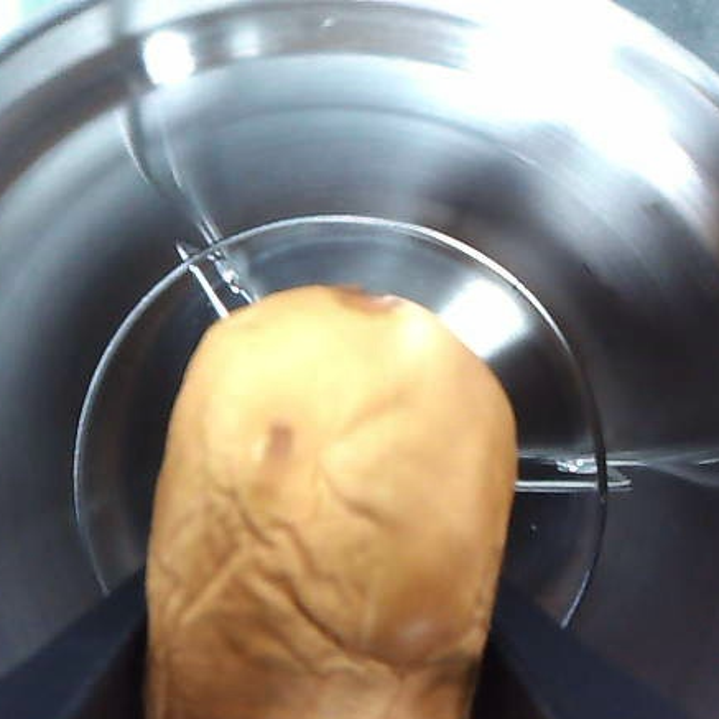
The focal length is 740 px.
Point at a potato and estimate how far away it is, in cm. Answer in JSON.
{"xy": [323, 476], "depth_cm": 8.2}
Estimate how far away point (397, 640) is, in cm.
8.0
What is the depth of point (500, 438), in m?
0.09
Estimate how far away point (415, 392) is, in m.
0.09
